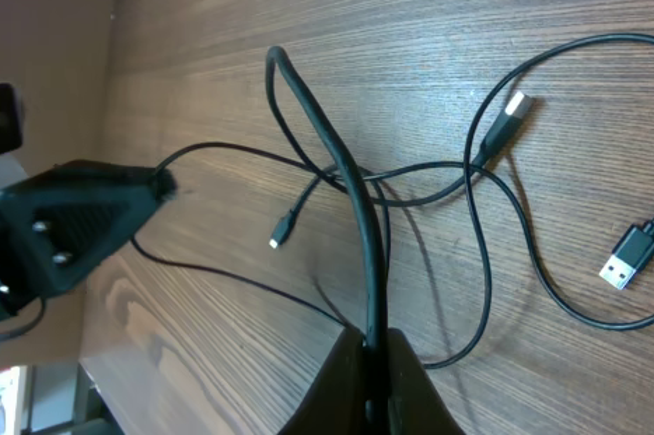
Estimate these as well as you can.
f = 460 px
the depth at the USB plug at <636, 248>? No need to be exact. roughly 21cm
